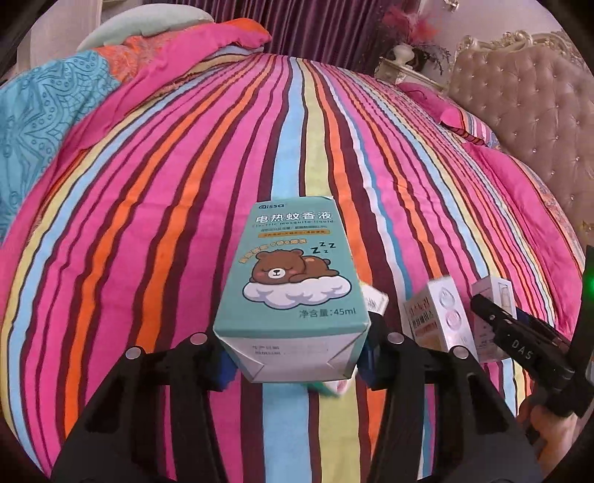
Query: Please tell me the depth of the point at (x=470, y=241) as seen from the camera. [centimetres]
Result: 26.8 cm
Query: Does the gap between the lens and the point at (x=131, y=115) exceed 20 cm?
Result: yes
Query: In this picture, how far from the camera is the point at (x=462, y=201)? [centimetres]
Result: 33.1 cm
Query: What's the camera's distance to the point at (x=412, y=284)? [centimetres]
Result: 20.1 cm
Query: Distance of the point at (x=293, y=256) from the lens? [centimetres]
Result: 10.0 cm
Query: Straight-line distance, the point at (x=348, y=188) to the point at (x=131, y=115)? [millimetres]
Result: 409 mm
